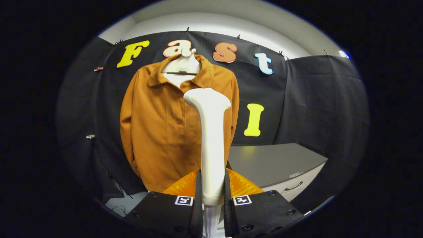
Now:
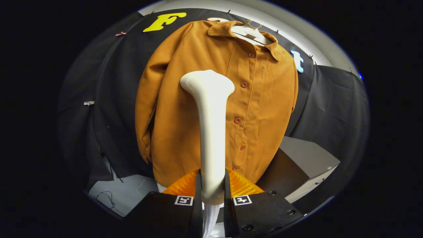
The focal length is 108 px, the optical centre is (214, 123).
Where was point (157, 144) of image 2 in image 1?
[140, 166]
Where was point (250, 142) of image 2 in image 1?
[199, 160]
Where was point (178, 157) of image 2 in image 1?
[154, 173]
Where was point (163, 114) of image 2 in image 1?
[137, 148]
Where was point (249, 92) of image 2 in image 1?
[184, 126]
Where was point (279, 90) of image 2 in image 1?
hidden
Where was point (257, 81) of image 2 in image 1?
[190, 116]
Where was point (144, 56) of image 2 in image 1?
[124, 95]
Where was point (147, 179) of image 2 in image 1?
hidden
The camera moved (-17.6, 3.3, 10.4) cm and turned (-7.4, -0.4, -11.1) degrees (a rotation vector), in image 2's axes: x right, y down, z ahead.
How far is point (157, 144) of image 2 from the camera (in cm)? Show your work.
In image 1: (140, 166)
Lens distortion: too large to triangulate
Depth ≈ 23.5 cm
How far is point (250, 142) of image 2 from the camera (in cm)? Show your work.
In image 1: (199, 160)
Lens distortion: too large to triangulate
Depth ≈ 28.3 cm
